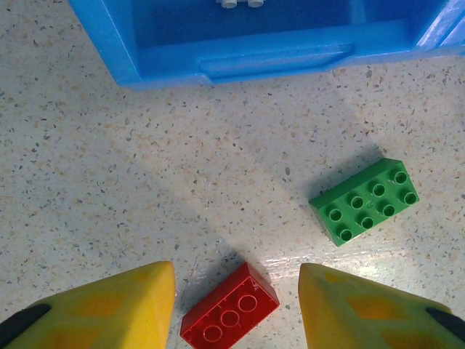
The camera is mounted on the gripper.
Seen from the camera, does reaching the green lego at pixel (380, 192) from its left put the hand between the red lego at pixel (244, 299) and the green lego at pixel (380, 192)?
yes

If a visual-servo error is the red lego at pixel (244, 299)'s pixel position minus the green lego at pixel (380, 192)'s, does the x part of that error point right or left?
left

